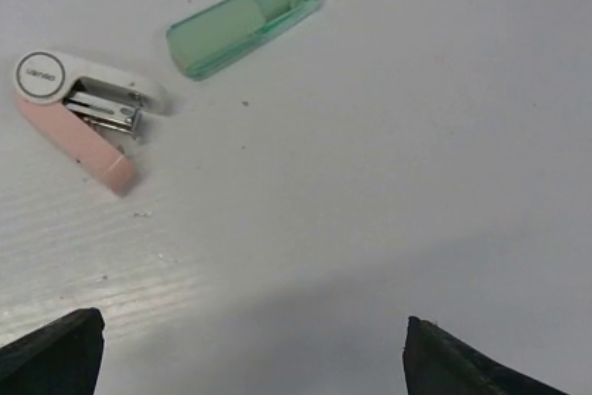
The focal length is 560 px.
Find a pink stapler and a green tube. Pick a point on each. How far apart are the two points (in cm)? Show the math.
Pink stapler: pixel (71, 96), depth ≈ 25.1 cm
Green tube: pixel (220, 34), depth ≈ 26.9 cm
Offset in the image plane ≈ 7.5 cm
Depth offset = 26.9 - 25.1 = 1.8 cm
Distance = sqrt(offset in the image plane^2 + depth offset^2) = sqrt(7.5^2 + 1.8^2) = 7.7 cm
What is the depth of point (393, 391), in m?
0.28
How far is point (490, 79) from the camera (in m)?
0.30
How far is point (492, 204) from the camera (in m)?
0.29
